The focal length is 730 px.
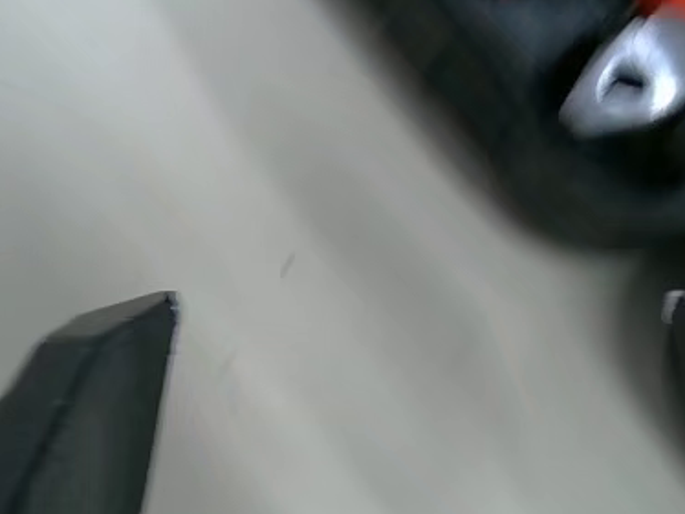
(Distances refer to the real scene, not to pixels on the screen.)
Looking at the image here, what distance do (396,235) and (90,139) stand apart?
62mm

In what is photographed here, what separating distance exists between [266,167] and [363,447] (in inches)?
2.29

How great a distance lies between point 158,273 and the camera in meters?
0.13

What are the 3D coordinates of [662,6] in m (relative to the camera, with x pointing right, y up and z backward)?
(0.075, 0.059, -0.168)

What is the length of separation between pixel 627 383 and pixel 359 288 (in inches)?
2.31

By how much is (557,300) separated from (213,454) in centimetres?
7.6

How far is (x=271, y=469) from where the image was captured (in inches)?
4.88

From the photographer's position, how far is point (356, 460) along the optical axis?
0.421 feet

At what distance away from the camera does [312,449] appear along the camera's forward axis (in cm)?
12.7

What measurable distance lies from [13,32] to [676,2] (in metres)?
0.15

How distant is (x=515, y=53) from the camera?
15.2cm

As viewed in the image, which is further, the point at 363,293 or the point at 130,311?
the point at 363,293

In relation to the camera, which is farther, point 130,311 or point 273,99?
point 273,99

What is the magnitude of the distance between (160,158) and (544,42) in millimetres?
84

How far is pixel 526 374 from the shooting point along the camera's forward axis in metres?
0.14

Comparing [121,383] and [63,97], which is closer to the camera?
[121,383]

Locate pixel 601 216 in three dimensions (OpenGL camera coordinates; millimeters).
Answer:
(52, 8, -143)

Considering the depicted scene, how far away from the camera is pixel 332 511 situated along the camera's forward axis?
4.87 inches

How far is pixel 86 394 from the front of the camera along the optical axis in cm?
7.1

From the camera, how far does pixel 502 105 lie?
15.0cm

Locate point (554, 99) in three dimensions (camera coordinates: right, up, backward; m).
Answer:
(0.045, 0.033, -0.153)
